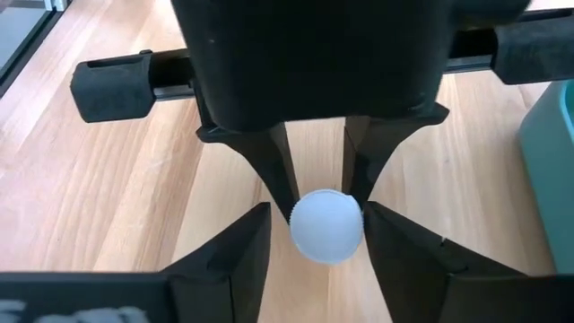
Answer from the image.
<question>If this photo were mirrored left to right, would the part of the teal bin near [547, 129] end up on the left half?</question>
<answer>yes</answer>
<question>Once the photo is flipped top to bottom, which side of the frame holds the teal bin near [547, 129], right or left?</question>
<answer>right</answer>
